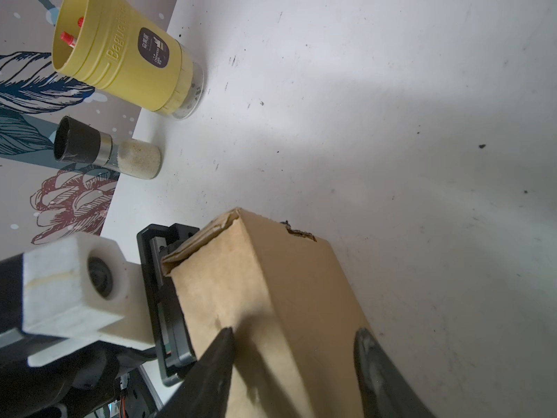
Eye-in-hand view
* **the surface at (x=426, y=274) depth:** 19.2 cm
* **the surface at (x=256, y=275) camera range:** 9.9 cm
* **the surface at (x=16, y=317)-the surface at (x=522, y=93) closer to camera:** the surface at (x=16, y=317)
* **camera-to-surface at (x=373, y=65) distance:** 23.4 cm
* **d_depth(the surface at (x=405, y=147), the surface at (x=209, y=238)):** 9.4 cm
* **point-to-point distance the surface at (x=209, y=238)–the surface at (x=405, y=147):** 19.0 cm
